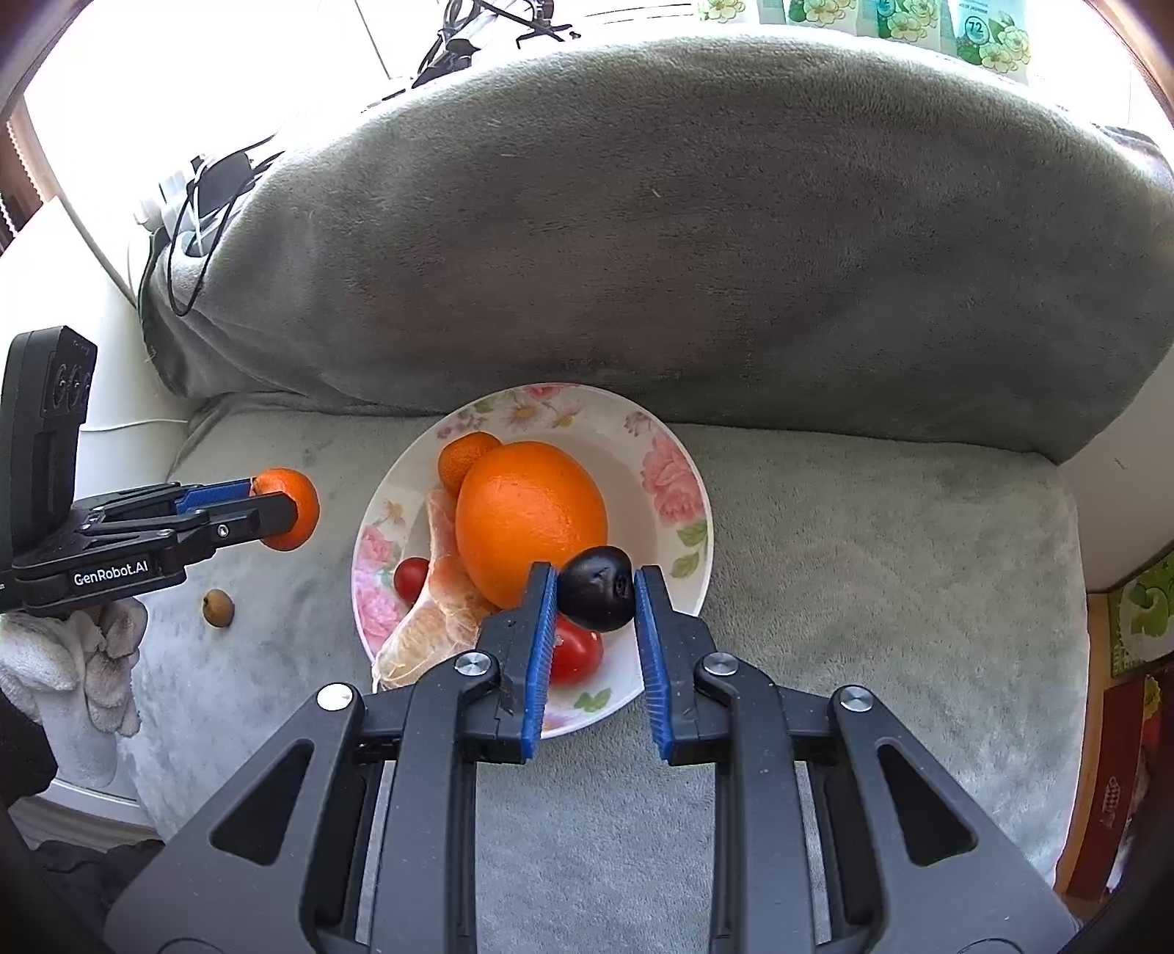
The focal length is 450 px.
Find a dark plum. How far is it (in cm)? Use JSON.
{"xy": [596, 589], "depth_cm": 11.5}
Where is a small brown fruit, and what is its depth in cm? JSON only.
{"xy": [217, 607], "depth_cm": 23.4}
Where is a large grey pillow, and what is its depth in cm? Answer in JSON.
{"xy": [660, 243], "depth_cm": 15.3}
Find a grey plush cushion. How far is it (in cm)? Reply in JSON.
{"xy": [880, 587], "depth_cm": 17.0}
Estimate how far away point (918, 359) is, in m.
0.157
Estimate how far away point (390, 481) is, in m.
0.235
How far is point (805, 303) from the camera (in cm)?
15.6
